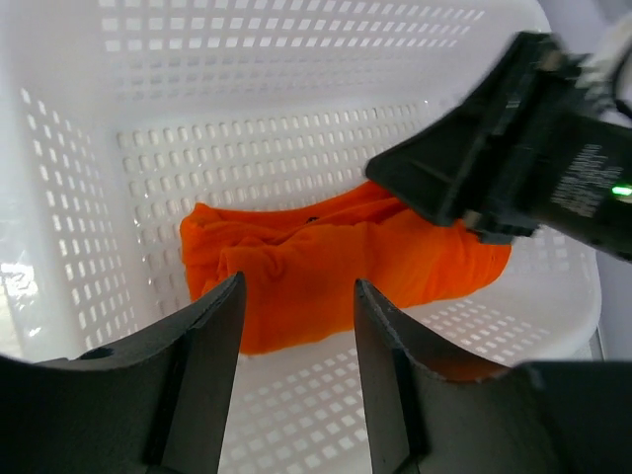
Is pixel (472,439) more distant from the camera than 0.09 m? no
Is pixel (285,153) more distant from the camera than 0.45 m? no
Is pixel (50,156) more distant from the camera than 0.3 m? no
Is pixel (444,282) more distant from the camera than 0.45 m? no
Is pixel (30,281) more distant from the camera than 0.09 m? yes
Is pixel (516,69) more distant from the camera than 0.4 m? no
